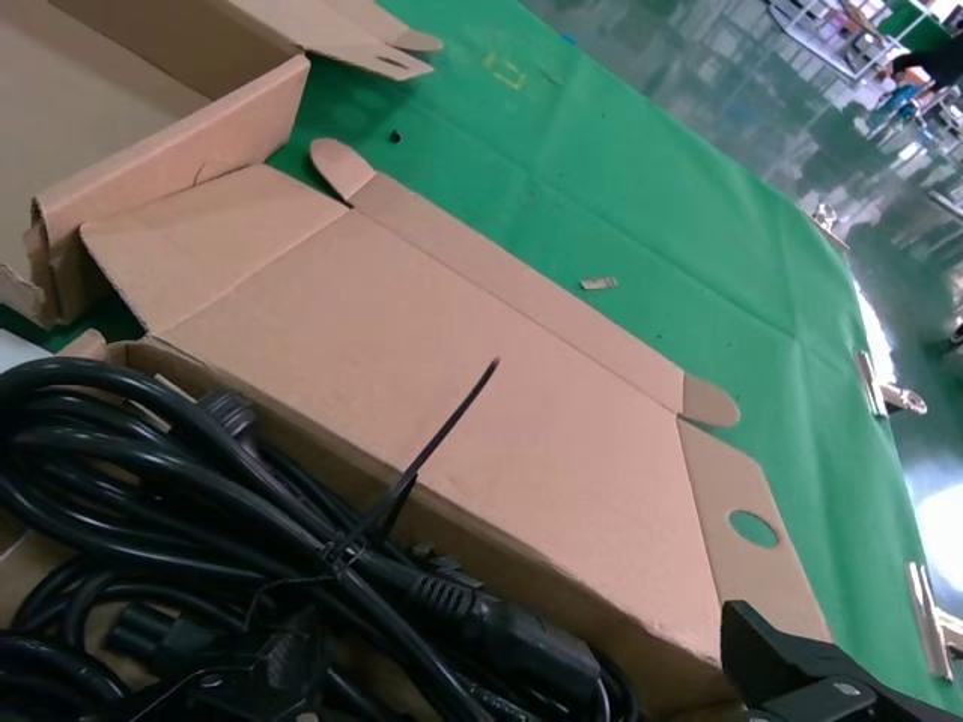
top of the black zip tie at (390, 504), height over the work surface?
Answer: 5.2 cm
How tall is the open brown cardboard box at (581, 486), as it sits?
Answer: 5.3 cm
